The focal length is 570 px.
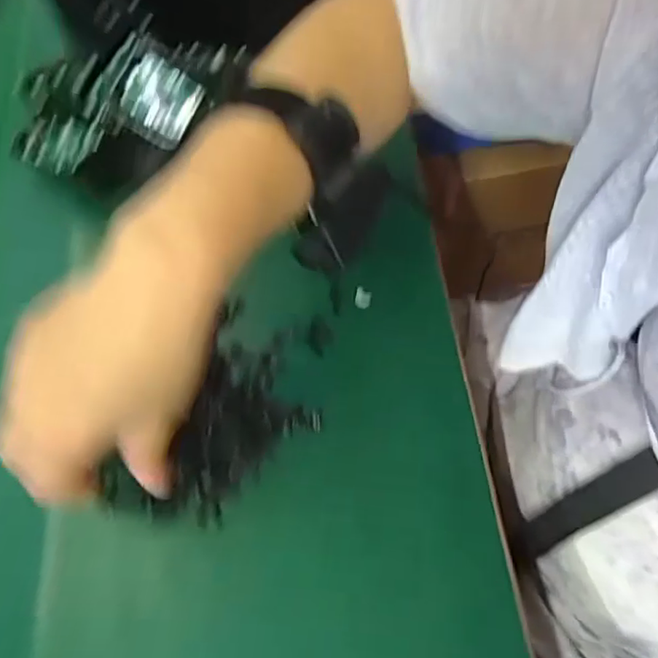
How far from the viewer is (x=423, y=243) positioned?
434mm

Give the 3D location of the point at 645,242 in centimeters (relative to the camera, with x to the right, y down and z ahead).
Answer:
(13.3, -3.7, 22.3)

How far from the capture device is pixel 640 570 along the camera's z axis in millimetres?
314

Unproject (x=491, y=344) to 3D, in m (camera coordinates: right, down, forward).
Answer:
(0.149, 0.011, 0.495)

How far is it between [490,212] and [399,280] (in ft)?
1.782

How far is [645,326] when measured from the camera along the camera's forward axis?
252mm

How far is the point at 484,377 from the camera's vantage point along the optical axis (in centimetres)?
46.3

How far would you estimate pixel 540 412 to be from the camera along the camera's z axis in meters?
0.392

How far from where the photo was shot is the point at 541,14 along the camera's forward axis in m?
0.217

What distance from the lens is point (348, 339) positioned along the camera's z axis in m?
0.467

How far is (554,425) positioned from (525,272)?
0.690 meters

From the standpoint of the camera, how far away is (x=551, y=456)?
1.212 feet

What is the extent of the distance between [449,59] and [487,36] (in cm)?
2.4

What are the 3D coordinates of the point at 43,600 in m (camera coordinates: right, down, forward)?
(-0.175, 0.168, 0.382)

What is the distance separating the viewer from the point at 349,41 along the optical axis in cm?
28.0
